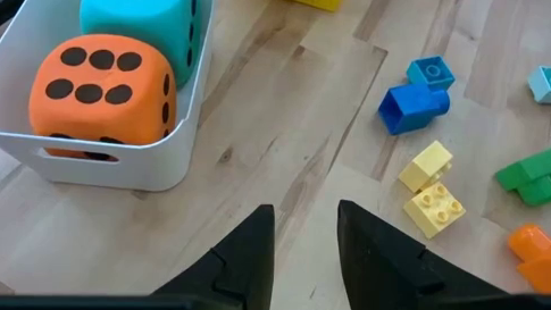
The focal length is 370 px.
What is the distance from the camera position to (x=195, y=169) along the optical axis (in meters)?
0.31

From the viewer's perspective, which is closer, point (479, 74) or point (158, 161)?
point (158, 161)

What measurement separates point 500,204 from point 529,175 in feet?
0.12

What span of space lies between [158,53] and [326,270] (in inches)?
7.92

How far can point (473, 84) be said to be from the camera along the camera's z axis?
38.3 centimetres

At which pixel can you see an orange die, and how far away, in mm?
(101, 89), 238 mm

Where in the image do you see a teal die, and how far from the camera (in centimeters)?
(140, 8), 27.6 centimeters

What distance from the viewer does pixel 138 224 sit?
28.1 centimetres

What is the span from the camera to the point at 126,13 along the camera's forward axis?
0.895 feet

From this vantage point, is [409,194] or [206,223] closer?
[206,223]

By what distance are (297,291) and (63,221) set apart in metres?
0.18

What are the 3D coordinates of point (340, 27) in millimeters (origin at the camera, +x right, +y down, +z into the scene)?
(72, -142, 409)

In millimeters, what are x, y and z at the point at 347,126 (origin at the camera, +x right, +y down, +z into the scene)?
(66, -26, 343)

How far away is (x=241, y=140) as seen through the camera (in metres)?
0.33

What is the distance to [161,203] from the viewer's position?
0.952ft

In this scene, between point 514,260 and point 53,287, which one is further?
point 514,260

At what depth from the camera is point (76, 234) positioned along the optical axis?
27.3 centimetres

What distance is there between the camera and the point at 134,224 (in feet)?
0.92

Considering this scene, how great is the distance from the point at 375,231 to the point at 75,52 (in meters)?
0.25
